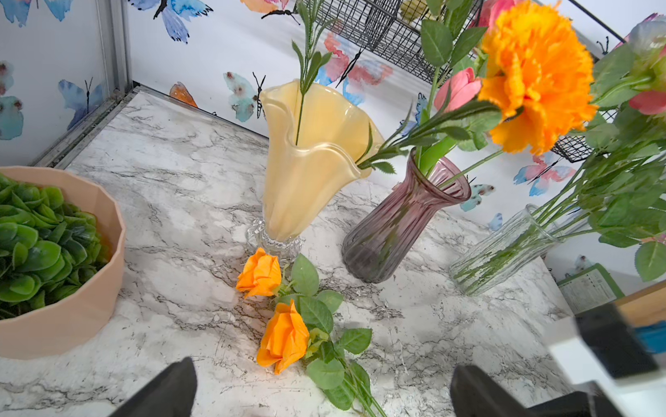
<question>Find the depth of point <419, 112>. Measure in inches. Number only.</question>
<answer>24.3</answer>
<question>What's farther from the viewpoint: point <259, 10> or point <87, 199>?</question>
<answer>point <259, 10></answer>
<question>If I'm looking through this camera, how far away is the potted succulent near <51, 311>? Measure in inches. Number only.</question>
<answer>7.4</answer>
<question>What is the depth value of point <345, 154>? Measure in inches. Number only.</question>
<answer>10.7</answer>
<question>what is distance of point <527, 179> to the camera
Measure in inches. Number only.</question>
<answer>29.1</answer>
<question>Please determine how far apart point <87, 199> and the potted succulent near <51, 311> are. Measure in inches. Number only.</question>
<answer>4.2</answer>
